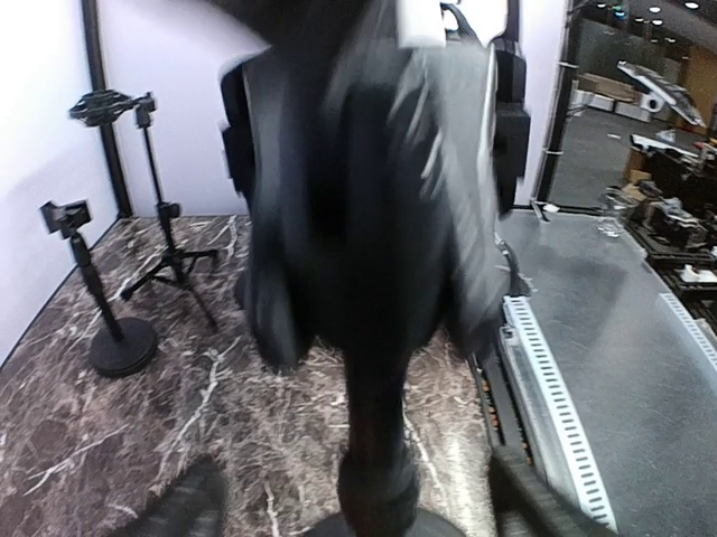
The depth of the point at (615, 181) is 306.3 centimeters.
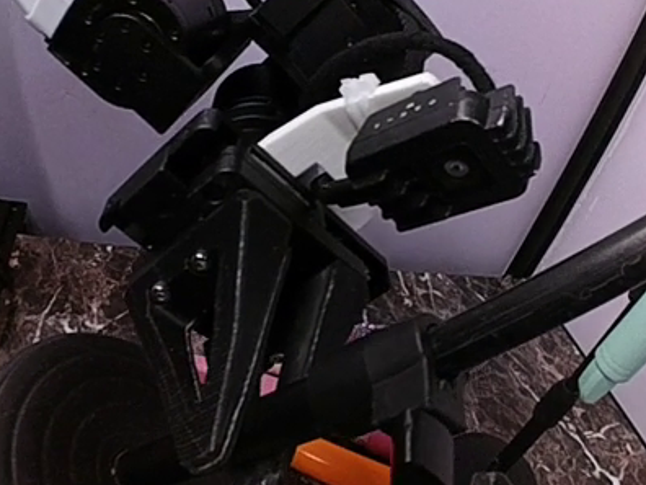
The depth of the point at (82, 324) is 49.4 centimeters.
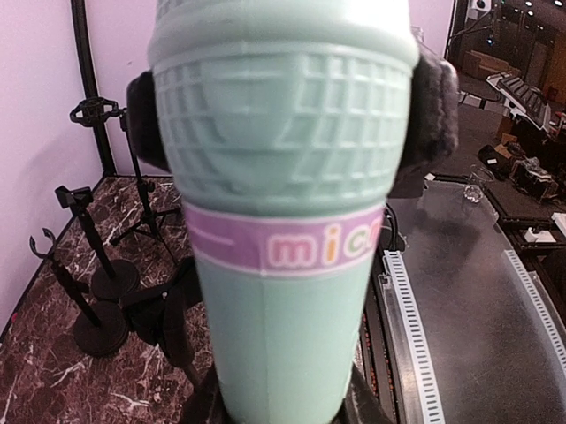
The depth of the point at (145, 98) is 4.6 centimeters.
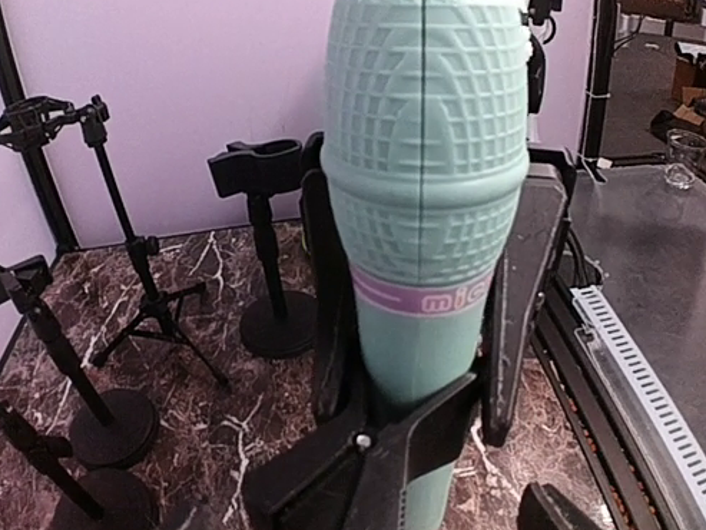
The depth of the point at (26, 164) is 73.3 centimeters.
